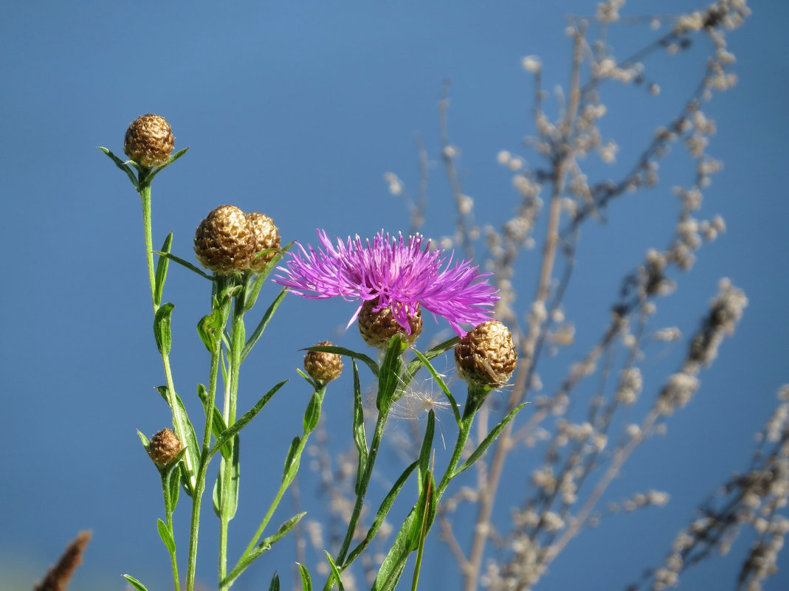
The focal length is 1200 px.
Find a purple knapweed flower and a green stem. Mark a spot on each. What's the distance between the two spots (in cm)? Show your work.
Purple knapweed flower: at (391, 277), depth: about 21.9 cm
Green stem: at (150, 270), depth: about 22.7 cm
Difference across the image: about 4.6 cm
Depth difference = 22.7 - 21.9 = 0.8 cm
Total distance = sqrt(difference across the image^2 + depth difference^2) = sqrt(4.6^2 + 0.8^2) = 4.7 cm
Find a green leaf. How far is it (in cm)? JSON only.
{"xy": [358, 428], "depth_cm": 21.3}
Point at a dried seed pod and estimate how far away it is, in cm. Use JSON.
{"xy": [225, 240], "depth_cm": 21.4}
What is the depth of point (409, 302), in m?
0.217
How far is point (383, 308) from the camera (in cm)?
21.6
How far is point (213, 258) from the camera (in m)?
0.214
